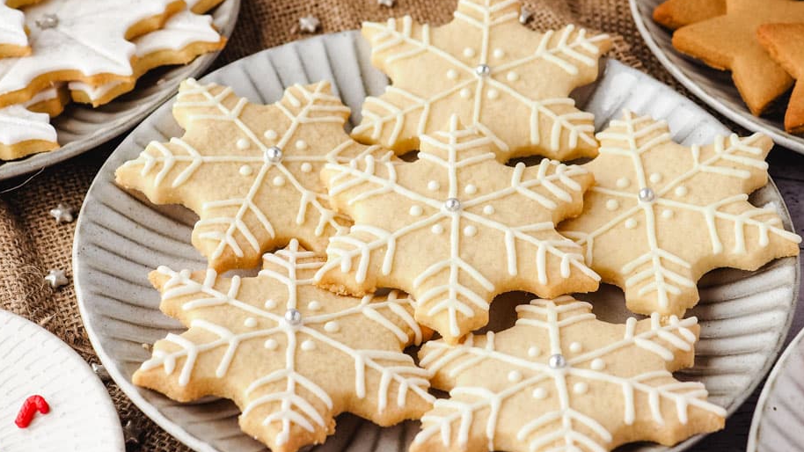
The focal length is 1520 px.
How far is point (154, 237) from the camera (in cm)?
47.2
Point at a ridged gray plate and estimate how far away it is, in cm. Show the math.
Location: (358, 444)
Endpoints: (78, 286), (780, 333)
Apparent size = sqrt((780 - 78)^2 + (333 - 286)^2) = 704 px
Actual size ≈ 20.6 cm
Depth = focal length * actual size / apparent size = 1520 * 20.6 / 704 = 44.5 cm
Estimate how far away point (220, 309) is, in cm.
43.1
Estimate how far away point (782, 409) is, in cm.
42.0
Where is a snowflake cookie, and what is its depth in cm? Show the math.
Location: (564, 391)
Endpoints: (422, 417), (699, 382)
Apparent size = sqrt((699 - 422)^2 + (417 - 382)^2) = 279 px
Actual size ≈ 7.6 cm
Depth = focal length * actual size / apparent size = 1520 * 7.6 / 279 = 41.4 cm
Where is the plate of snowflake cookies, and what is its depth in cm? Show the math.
Location: (433, 267)
Endpoints: (74, 262), (792, 267)
Apparent size = sqrt((792 - 74)^2 + (267 - 262)^2) = 718 px
Actual size ≈ 21.1 cm
Depth = focal length * actual size / apparent size = 1520 * 21.1 / 718 = 44.7 cm
